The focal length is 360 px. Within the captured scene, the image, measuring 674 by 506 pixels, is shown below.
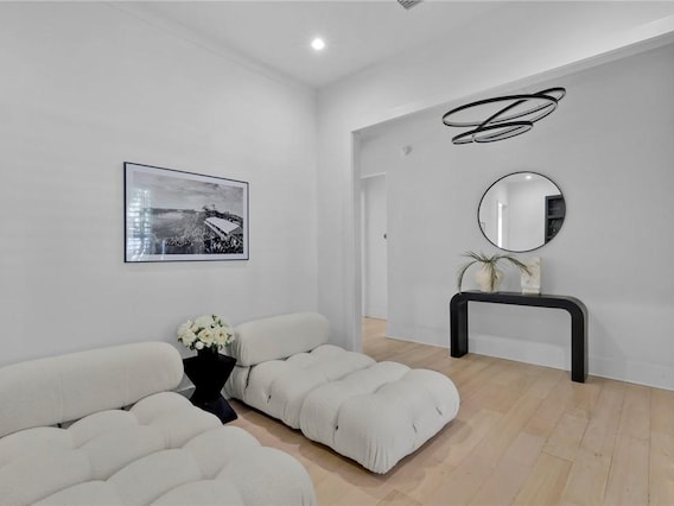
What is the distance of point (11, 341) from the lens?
2094mm

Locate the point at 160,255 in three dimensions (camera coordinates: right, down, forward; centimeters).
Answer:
(-137, 2, 275)

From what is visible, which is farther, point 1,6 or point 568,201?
point 568,201

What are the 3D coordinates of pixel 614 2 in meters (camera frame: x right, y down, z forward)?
(1.71, -1.54, 2.26)

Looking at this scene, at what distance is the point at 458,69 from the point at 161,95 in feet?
7.79

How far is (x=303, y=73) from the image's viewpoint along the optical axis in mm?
3635

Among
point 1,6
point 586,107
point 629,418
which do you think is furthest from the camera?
point 586,107

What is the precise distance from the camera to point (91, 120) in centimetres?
242

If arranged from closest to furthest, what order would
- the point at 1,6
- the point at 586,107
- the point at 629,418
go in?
1. the point at 1,6
2. the point at 629,418
3. the point at 586,107

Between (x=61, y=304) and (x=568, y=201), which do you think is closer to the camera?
(x=61, y=304)

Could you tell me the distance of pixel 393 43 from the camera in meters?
3.16

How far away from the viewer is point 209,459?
1.59 m

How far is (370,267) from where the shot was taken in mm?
6740

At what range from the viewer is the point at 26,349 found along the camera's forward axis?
215 cm

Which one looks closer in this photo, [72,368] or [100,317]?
[72,368]

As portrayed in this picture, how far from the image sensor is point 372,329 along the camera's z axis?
227 inches

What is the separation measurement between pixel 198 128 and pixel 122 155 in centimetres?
68

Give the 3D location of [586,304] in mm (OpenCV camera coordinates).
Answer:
(2526, 523, 3695)

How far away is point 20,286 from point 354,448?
220 cm

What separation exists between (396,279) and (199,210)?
3080 millimetres

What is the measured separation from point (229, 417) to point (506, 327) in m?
3.18

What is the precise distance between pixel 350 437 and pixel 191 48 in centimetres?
316

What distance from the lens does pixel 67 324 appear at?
7.56 ft
